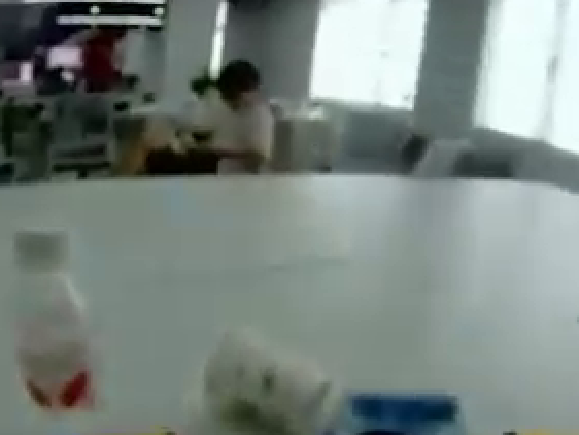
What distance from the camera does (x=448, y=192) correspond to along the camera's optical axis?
4.353 feet

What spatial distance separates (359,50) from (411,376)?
13.204 feet

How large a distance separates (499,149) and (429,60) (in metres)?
0.983

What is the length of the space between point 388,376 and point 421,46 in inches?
132.87

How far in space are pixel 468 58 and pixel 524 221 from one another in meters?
2.197

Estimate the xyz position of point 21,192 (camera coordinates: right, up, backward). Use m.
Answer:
(-0.649, 0.071, -0.914)

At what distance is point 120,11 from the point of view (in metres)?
5.448

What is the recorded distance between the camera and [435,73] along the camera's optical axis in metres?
3.132

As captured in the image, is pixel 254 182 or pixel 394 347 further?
pixel 254 182

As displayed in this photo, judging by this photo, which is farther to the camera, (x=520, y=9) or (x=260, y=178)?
(x=520, y=9)

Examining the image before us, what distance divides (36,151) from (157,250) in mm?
2951

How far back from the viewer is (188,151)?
2.356m

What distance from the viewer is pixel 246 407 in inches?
12.23

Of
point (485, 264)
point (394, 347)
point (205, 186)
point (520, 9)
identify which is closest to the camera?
point (394, 347)

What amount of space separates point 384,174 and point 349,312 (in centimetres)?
239.6

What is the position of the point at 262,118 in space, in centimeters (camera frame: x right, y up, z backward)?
(-16.0, 57.3, -249.5)

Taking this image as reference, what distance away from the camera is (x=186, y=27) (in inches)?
209.83

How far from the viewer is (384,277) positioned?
639 mm

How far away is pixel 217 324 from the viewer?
1.544 feet

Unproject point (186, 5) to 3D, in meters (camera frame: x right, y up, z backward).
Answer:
(-1.416, 2.820, -5.237)

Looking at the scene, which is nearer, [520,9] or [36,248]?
[36,248]

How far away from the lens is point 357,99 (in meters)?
4.049

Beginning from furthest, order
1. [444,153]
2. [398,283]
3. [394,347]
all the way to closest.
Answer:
[444,153], [398,283], [394,347]
